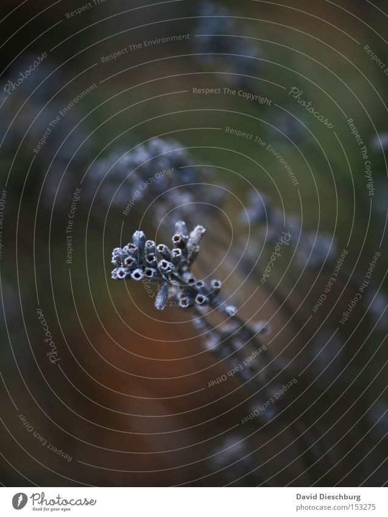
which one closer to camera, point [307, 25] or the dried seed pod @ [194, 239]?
the dried seed pod @ [194, 239]
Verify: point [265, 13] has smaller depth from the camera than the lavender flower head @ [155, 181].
nope
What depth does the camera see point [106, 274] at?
18.0cm
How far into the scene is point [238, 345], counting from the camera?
13.0cm
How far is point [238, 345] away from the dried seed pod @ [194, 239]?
2.6cm
